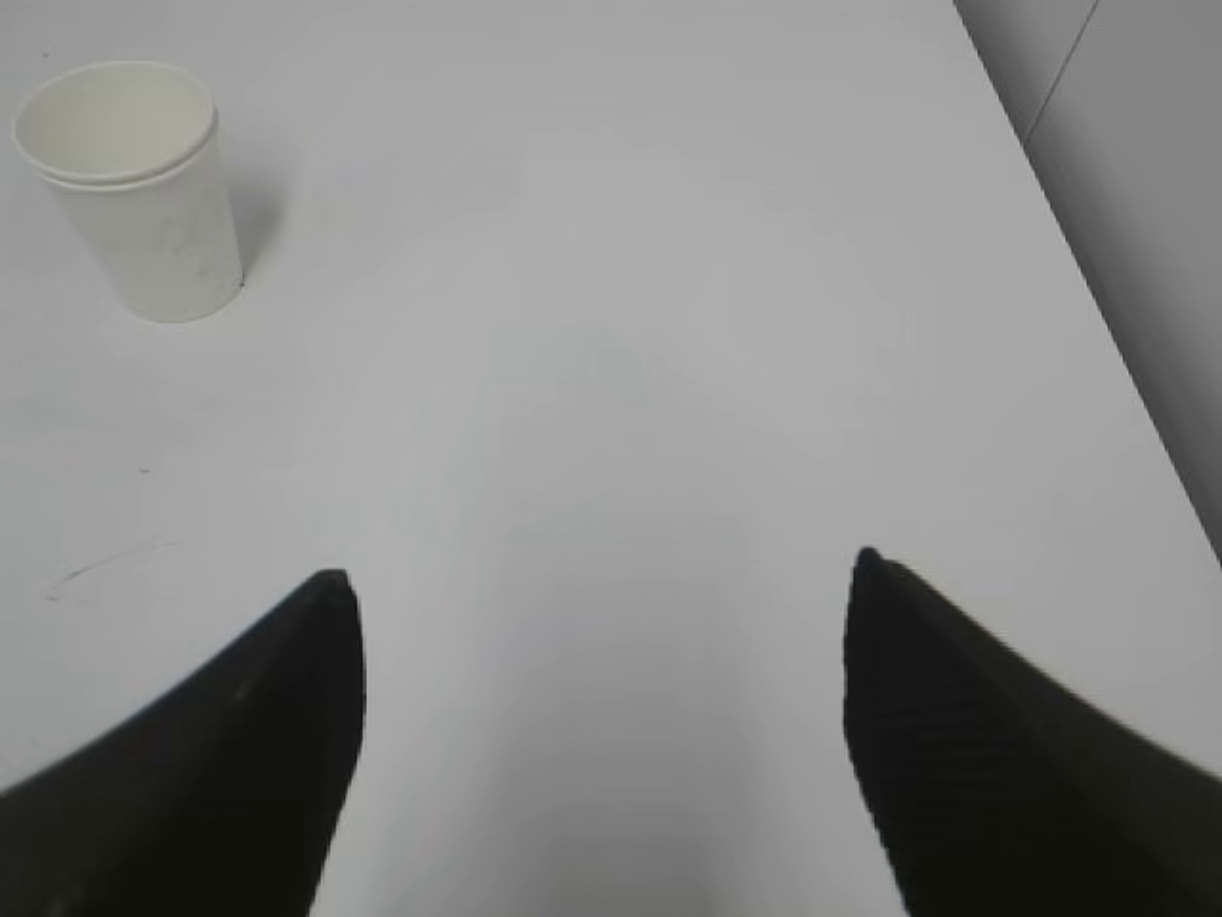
the paper cup located at column 121, row 134 width, estimated (centimetres):
6.3
depth to the paper cup located at column 121, row 134 (centimetres):
41.6
